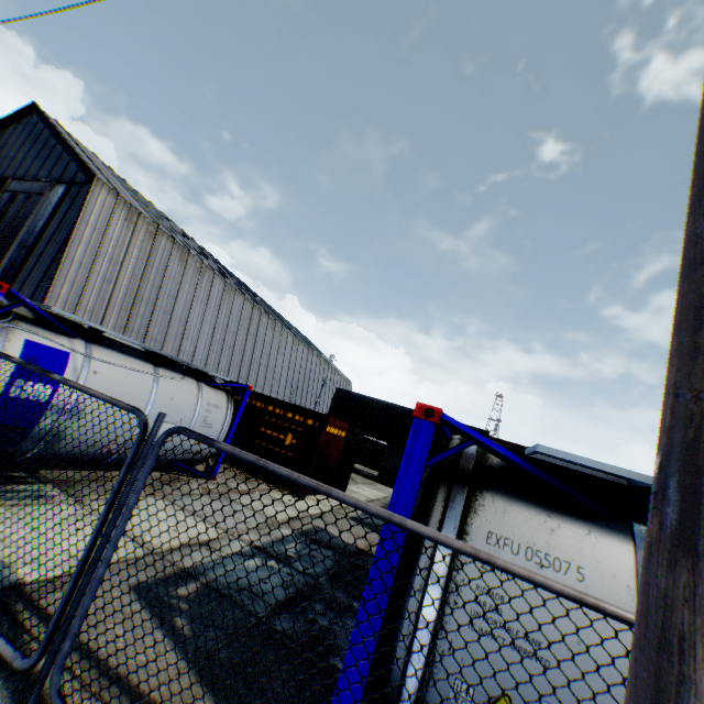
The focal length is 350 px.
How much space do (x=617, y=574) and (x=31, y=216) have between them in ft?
94.5

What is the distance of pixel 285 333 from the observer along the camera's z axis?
39719 millimetres

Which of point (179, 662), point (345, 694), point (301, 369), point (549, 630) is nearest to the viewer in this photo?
point (549, 630)

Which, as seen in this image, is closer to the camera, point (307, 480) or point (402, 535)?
point (307, 480)

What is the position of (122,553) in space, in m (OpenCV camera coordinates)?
(-3.24, 2.85, 4.97)

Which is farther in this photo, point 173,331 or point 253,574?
point 173,331

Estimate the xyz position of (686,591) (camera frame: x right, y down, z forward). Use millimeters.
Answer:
(952, 680, 1001)

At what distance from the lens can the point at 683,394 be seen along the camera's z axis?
46.3 inches

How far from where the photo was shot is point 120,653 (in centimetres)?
328

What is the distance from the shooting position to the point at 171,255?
2427 centimetres

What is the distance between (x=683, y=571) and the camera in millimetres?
1019

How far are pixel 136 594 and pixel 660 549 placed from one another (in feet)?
17.2

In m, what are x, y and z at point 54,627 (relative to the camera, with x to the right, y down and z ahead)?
(-2.26, 2.09, 2.67)

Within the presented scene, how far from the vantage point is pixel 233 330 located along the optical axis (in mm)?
30984

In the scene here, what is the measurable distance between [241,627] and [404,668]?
102 inches

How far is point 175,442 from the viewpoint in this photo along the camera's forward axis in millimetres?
9070

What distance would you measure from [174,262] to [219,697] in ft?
85.4

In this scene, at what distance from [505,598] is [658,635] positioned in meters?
1.84

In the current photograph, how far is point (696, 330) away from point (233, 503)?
9.80 meters

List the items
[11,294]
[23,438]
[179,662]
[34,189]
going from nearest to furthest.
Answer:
[179,662], [11,294], [23,438], [34,189]

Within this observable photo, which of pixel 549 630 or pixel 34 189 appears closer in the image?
pixel 549 630

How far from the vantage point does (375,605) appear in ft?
8.99

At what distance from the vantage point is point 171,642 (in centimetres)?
363
